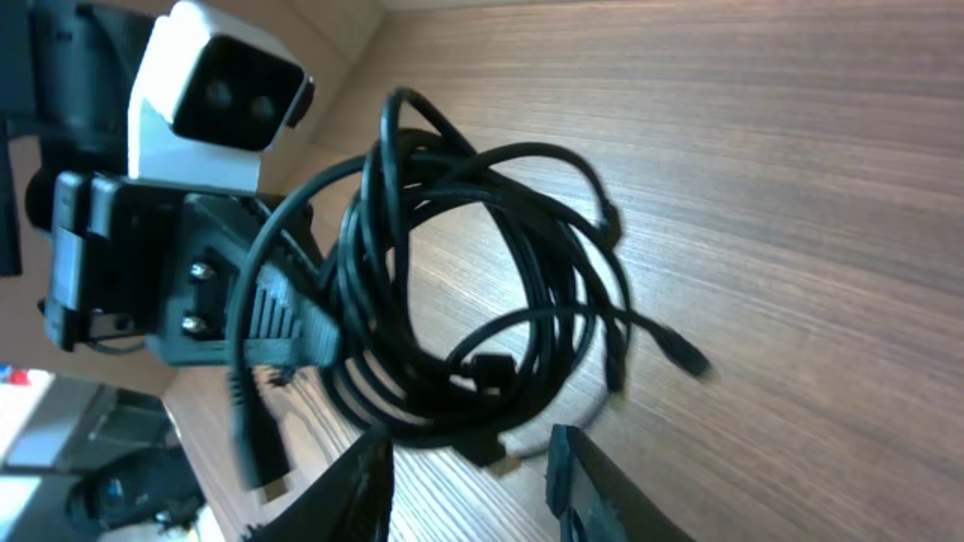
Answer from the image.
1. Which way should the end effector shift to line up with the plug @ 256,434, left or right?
From what I can see, left.
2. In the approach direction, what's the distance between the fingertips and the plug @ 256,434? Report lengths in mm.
The plug @ 256,434: 47 millimeters.
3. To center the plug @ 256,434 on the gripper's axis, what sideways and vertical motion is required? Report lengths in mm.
It's 71 millimeters to the left and 41 millimeters down.
